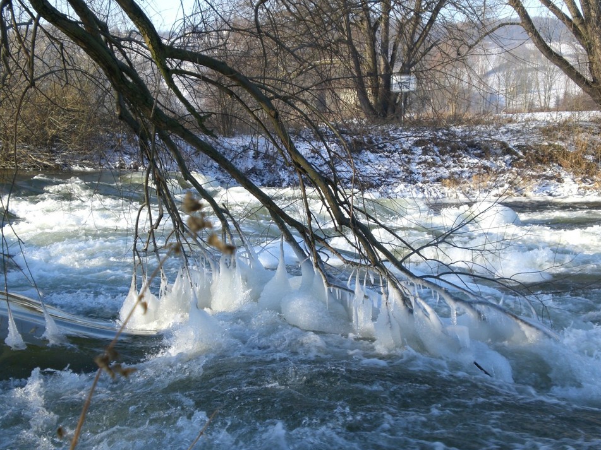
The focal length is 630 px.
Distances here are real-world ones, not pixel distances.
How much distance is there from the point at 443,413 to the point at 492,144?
30.1 ft

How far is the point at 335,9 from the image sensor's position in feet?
14.3

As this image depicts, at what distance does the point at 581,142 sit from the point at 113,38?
14915mm

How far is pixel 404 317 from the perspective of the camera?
14.9 ft

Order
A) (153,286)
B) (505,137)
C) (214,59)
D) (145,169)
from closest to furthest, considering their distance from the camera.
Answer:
(214,59) → (145,169) → (153,286) → (505,137)

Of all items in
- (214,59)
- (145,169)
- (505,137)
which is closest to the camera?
(214,59)

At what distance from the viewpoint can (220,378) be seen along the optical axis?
401cm

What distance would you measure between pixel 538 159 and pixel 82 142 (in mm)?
12084

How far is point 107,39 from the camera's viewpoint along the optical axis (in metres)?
3.88

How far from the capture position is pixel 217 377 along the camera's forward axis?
4.03 metres

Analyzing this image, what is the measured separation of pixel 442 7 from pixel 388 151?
1.30m

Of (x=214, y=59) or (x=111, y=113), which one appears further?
(x=111, y=113)

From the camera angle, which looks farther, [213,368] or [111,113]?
[111,113]

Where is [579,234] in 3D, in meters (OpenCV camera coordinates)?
(3.89, 0.13, 8.87)

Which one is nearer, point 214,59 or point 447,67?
point 214,59

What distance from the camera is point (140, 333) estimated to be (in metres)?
4.91

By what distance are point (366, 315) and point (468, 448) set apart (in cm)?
160

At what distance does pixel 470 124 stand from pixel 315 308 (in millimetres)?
2701

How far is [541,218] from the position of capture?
11.4m

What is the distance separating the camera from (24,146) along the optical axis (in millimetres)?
11304

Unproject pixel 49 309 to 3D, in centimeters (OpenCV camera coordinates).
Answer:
(-213, 72, 538)

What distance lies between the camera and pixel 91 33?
3.75 metres

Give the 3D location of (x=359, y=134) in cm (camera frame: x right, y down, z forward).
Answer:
(44, -68, 472)
